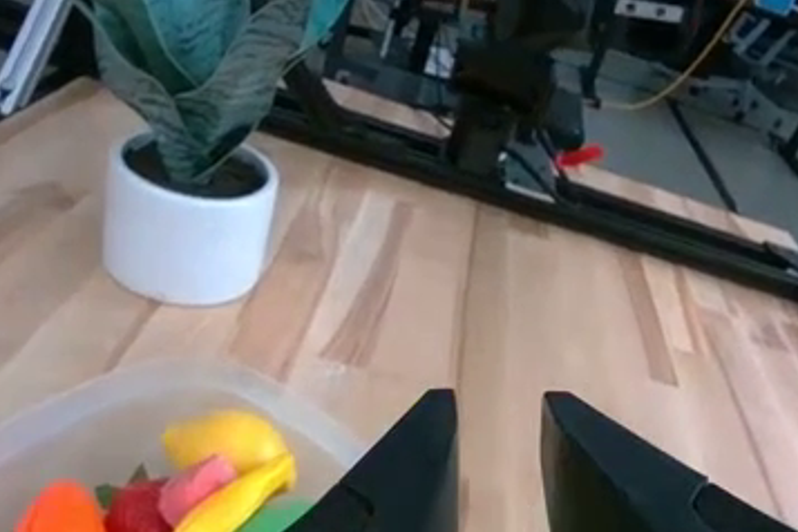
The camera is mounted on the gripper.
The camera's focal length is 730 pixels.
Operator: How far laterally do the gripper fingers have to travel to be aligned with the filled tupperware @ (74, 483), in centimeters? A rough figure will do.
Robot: left by 16 cm
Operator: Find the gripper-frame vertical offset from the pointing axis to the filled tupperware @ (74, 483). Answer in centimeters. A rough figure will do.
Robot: down by 11 cm
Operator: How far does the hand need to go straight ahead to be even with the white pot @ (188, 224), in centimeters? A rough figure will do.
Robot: around 30 cm
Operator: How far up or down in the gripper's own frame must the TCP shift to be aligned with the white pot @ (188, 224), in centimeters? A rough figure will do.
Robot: down by 5 cm
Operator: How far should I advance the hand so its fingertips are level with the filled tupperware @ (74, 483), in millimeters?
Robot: around 143 mm
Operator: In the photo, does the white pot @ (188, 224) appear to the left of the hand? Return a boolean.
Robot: true
